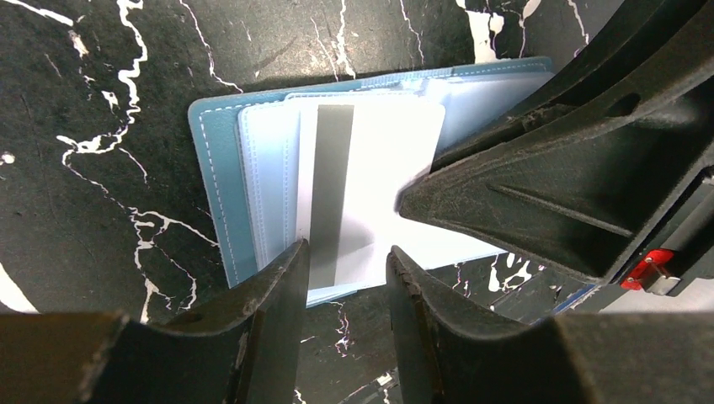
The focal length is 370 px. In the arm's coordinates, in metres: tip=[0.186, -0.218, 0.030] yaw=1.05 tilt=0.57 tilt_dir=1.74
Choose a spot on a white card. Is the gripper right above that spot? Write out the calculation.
White card: pixel (379, 168)
Going straight down, the gripper lands at: (339, 242)
Gap right in the picture ≈ 0.017 m
Gap up in the picture ≈ 0.031 m
Picture right, in the arm's axes = (cos(yaw), sin(yaw)) = (cos(1.05), sin(1.05)) = (0.498, 0.867)
Picture up, in the arm's axes = (-sin(yaw), cos(yaw)) = (-0.867, 0.498)
Move = gap right × picture right + gap up × picture up = 0.017 × (0.498, 0.867) + 0.031 × (-0.867, 0.498) = (-0.018, 0.030) m
Goal = tip + move = (0.186, -0.218) + (-0.018, 0.030) = (0.168, -0.188) m
Distance to move = √((-0.018)² + 0.030²) = 0.035 m
Lined up (within 0.02 m)? 0.035 ≥ 0.02, so no
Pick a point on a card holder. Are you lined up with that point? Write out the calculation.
Card holder: pixel (210, 168)
Going straight down, the gripper lands at: (339, 242)
Gap right in the picture ≈ -0.043 m
Gap up in the picture ≈ 0.041 m
Picture right, in the arm's axes = (cos(yaw), sin(yaw)) = (cos(1.05), sin(1.05)) = (0.498, 0.867)
Picture up, in the arm's axes = (-sin(yaw), cos(yaw)) = (-0.867, 0.498)
Move = gap right × picture right + gap up × picture up = -0.043 × (0.498, 0.867) + 0.041 × (-0.867, 0.498) = (-0.057, -0.017) m
Goal = tip + move = (0.186, -0.218) + (-0.057, -0.017) = (0.129, -0.235) m
Distance to move = √((-0.057)² + (-0.017)²) = 0.059 m
Lined up (within 0.02 m)? 0.059 ≥ 0.02, so no
